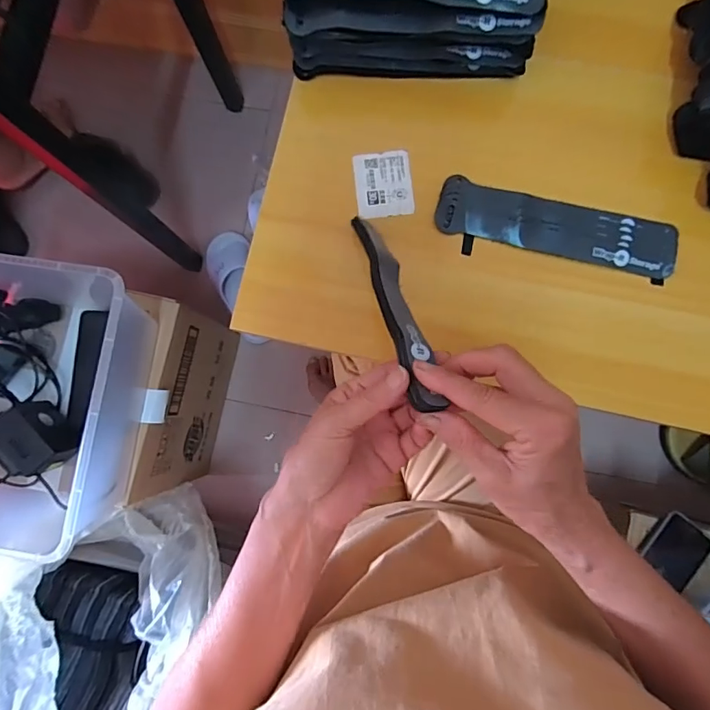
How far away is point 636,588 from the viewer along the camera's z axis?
10.47 inches

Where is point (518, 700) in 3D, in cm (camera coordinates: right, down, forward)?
(7.7, 16.3, 21.6)

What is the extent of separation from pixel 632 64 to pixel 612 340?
26.0 centimetres

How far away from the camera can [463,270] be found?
393mm

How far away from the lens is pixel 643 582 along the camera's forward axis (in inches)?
10.60

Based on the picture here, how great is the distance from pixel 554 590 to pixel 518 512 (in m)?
0.119

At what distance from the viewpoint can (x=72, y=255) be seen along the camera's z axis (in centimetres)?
103.7

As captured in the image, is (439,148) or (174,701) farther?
(439,148)

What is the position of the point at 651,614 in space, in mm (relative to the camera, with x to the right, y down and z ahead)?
(172, 151, 266)

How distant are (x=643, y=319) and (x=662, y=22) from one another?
27.7 cm

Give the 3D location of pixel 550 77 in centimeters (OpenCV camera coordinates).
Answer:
(18.9, -26.9, 44.4)

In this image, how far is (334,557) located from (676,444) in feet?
2.472

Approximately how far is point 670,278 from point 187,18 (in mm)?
799

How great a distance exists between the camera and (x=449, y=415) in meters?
0.262

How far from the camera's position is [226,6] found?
83.3 centimetres

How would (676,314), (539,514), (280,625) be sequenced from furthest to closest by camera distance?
(676,314) → (280,625) → (539,514)

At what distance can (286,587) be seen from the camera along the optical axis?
0.932 feet

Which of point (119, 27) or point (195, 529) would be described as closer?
point (195, 529)

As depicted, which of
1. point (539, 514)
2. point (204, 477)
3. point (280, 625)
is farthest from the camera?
point (204, 477)

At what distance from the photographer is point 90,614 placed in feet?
2.027

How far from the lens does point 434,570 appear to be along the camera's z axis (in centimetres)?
34.3

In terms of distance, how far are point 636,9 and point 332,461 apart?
502 mm

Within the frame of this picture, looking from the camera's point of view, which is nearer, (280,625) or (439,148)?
(280,625)
